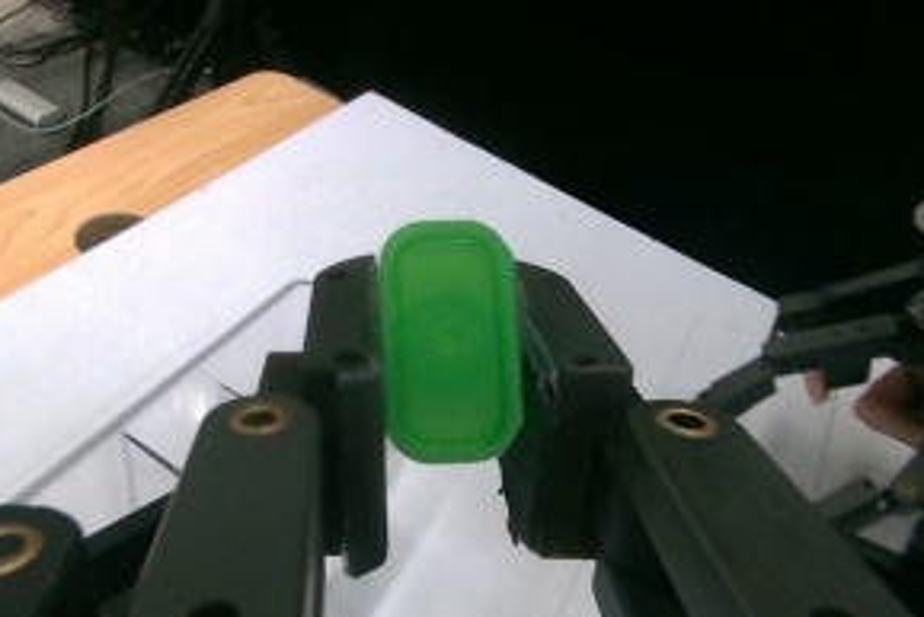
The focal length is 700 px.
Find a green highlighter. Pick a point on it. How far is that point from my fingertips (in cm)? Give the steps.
Where the fingertips would meet: at (417, 353), depth ≈ 10.8 cm
Green highlighter: at (449, 279), depth ≈ 9.8 cm
Forward = object depth − fingertip depth = 9.8 − 10.8 = -1.0 cm
Right of the fingertips ≈ 0.4 cm
Down from the fingertips ≈ -1.0 cm
Straight-line distance = √(forward² + right² + down²) = √((-1.0)² + 0.4² + (-1.0)²) = 1.5 cm
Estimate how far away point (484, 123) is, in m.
0.928
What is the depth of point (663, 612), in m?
0.078
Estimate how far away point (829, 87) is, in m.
0.717
